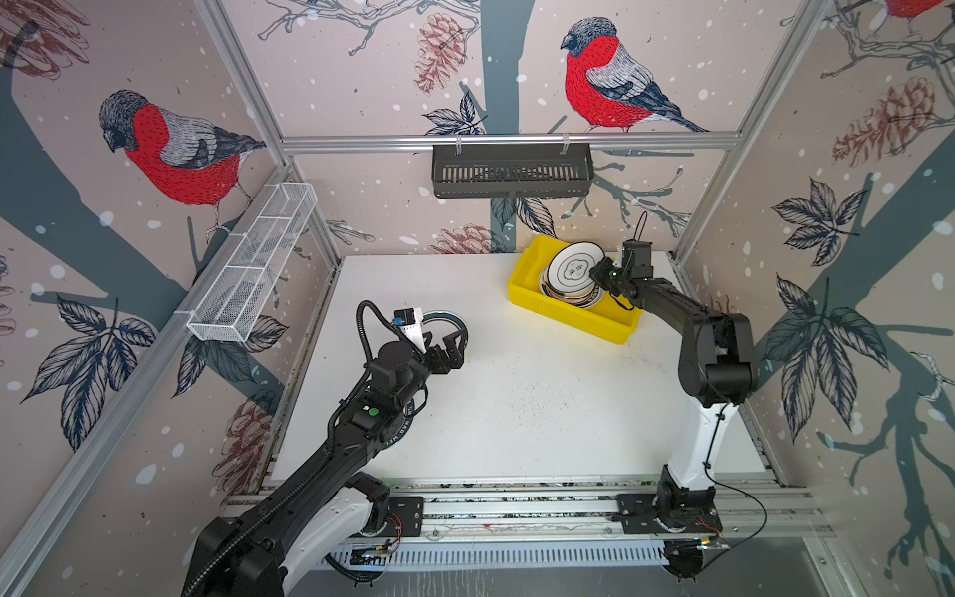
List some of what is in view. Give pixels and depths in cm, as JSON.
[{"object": "aluminium mounting rail", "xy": [517, 511], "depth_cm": 76.3}]
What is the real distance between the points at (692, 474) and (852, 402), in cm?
33.8
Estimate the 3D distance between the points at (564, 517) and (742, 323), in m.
0.521
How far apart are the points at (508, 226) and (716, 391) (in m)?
0.807
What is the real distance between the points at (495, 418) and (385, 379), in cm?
39.9
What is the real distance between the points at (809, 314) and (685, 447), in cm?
41.5
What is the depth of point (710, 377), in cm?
54.5
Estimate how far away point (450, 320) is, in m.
1.067
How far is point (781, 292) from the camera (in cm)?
82.8
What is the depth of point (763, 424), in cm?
91.1
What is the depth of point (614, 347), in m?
1.016
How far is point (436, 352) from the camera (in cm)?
69.1
